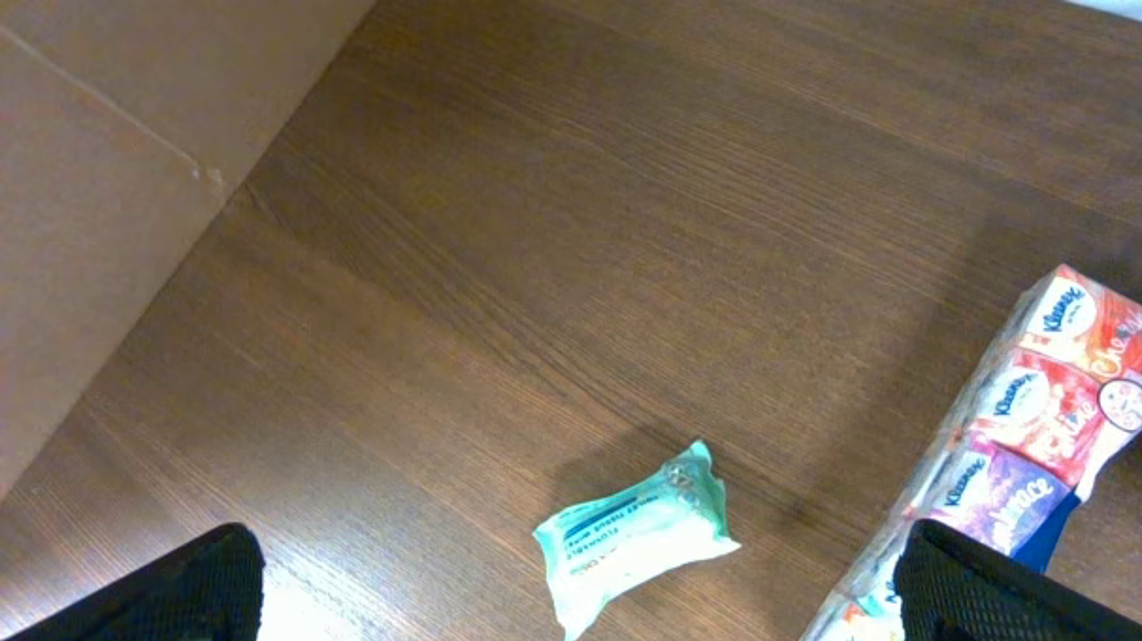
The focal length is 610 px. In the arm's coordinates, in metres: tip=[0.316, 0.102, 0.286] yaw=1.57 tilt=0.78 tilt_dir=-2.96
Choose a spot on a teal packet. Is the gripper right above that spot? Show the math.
Teal packet: at (636, 534)
Spot straight below the gripper: (682, 542)
Offset right in the picture ~ -0.026 m
Offset up in the picture ~ 0.004 m
Picture right, in the arm's axes = (cos(yaw), sin(yaw)) = (cos(1.57), sin(1.57)) = (0.001, 1.000)
Picture up, in the arm's axes = (-sin(yaw), cos(yaw)) = (-1.000, 0.001)
Move = offset right * picture right + offset up * picture up = -0.026 * (0.001, 1.000) + 0.004 * (-1.000, 0.001) = (-0.004, -0.026) m
New position = tip + move = (0.316, 0.102) + (-0.004, -0.026) = (0.312, 0.076) m
Distance to move = sqrt((-0.004)**2 + (-0.026)**2) = 0.026 m
Lined up (within 0.02 m)? 0.026 >= 0.02, so no
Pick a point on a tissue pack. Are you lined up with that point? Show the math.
Tissue pack: at (1027, 443)
Spot straight below the gripper: (682, 542)
Offset right in the picture ~ 0.173 m
Offset up in the picture ~ 0.048 m
Picture right, in the arm's axes = (cos(yaw), sin(yaw)) = (cos(1.57), sin(1.57)) = (0.001, 1.000)
Picture up, in the arm's axes = (-sin(yaw), cos(yaw)) = (-1.000, 0.001)
Move = offset right * picture right + offset up * picture up = 0.173 * (0.001, 1.000) + 0.048 * (-1.000, 0.001) = (-0.048, 0.173) m
New position = tip + move = (0.316, 0.102) + (-0.048, 0.173) = (0.268, 0.275) m
Distance to move = sqrt((-0.048)**2 + 0.173**2) = 0.180 m
Lined up (within 0.02 m)? 0.180 >= 0.02, so no
